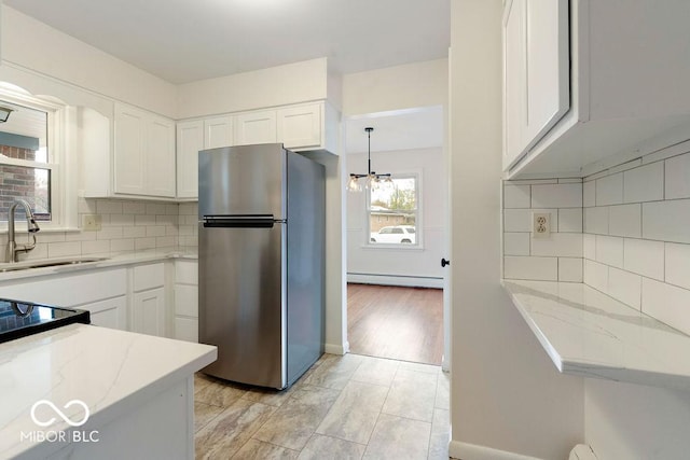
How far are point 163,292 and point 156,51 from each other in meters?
1.82

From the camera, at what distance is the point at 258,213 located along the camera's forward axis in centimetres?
212

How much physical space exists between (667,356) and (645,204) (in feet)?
1.66

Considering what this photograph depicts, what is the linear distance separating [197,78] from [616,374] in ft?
10.5

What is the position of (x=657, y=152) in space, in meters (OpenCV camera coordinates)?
(0.85, -0.21, 0.87)

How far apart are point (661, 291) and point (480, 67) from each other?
3.67ft

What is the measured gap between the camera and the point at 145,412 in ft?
1.88

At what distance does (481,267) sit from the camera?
4.87 feet

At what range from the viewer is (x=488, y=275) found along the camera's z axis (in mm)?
1476

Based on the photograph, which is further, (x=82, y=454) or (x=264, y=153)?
(x=264, y=153)

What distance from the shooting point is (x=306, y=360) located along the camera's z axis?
2422mm

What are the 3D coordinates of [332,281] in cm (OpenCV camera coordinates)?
(-11, 45, 276)

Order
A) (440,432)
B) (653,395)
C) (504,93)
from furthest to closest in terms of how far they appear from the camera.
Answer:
(440,432) → (504,93) → (653,395)

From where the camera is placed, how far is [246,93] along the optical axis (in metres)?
2.65

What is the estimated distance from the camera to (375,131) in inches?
175

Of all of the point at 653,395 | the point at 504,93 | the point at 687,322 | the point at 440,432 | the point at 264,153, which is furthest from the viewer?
the point at 264,153

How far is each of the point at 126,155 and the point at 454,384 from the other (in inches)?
109

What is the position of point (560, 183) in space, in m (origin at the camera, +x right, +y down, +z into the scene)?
(0.92, -0.20, 1.37)

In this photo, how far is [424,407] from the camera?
1.97 m

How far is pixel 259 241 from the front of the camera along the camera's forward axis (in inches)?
83.2

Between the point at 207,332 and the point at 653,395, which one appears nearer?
the point at 653,395

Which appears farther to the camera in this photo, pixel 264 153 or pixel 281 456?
pixel 264 153

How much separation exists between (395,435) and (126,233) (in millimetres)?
2649
